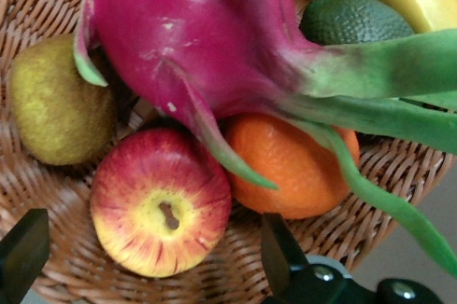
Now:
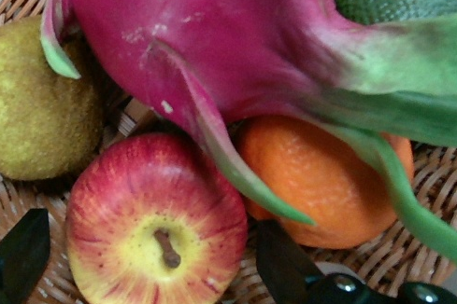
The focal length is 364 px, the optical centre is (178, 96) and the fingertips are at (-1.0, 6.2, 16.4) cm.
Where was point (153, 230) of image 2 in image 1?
[159, 201]
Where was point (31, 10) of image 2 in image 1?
[56, 28]
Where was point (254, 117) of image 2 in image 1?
[237, 114]
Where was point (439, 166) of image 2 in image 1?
[387, 152]
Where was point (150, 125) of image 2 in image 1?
[155, 121]
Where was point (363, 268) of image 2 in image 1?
[323, 231]
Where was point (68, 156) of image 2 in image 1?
[92, 146]
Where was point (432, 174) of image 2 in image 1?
[381, 159]
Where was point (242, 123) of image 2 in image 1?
[228, 119]
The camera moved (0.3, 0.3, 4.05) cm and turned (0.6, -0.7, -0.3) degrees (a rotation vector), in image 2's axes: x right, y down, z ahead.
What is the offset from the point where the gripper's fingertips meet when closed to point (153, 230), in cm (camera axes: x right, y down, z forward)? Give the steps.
In image 1: (159, 201)
Lens distortion: small
Without the rotation = (159, 201) rotated by (-0.6, 0.7, 0.3) degrees = (163, 205)
Disparity in y = 205 - 230 = -25 px
Pixels from centre = 205 - 96 = 109 px
Depth = (focal length * move down - pixels from centre * move ahead) / disparity = (364 * 0.3 - 109 * 4.05) / (-25) = (109.2 - 441.45) / (-25) = -332.25 / (-25) = 13.3 cm
Right of the camera = (x - centre x) * depth / focal length = (153 - 178) * 13.3 / 364 = -0.9 cm
Down from the camera = (y - centre y) * depth / focal length = (230 - 96) * 13.3 / 364 = 4.9 cm
Offset = (right, down, depth) - fingertips = (-0.9, 4.9, 13.3) - (-1.0, 6.2, 16.4) = (0.1, -1.3, -3.1) cm
Between the fingers? maybe
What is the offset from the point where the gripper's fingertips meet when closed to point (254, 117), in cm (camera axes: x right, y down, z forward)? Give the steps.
In image 1: (237, 114)
Lens distortion: small, but the shift is too small to rely on once the turn is undone
Depth by eye: about 14.4 cm
Right of the camera = (x - centre x) * depth / focal length = (254 - 178) * 14.4 / 364 = 3.0 cm
Down from the camera = (y - centre y) * depth / focal length = (117 - 96) * 14.4 / 364 = 0.8 cm
Offset = (right, down, depth) - fingertips = (3.0, 0.8, 14.4) - (-1.0, 6.2, 16.4) = (4.0, -5.4, -2.0) cm
Between the fingers? no
